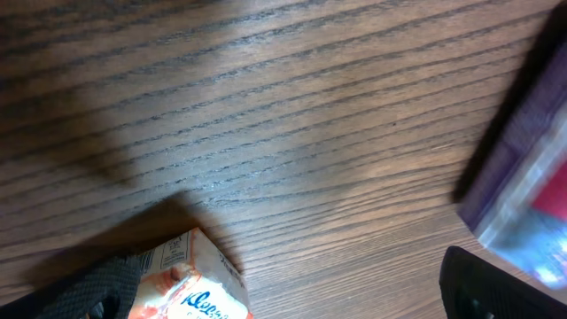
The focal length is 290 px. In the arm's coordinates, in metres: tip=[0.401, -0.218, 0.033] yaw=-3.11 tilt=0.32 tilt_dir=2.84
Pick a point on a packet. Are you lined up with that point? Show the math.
Packet: pixel (191, 288)
Where the gripper would land: (256, 191)
Offset right in the image ≈ -0.031 m
Offset up in the image ≈ -0.021 m
Image right, in the arm's axes = (cos(yaw), sin(yaw)) = (cos(-3.11), sin(-3.11)) = (-1.000, -0.032)
Image up, in the arm's axes = (-sin(yaw), cos(yaw)) = (0.032, -1.000)
Move = offset right × image right + offset up × image up = -0.031 × (-1.000, -0.032) + (-0.021) × (0.032, -1.000) = (0.030, 0.022) m
Goal = tip + move = (0.401, -0.218) + (0.030, 0.022) = (0.431, -0.196) m
Length of the move = √(0.030² + 0.022²) = 0.037 m
Lined up (within 0.02 m)? 0.037 ≥ 0.02, so no
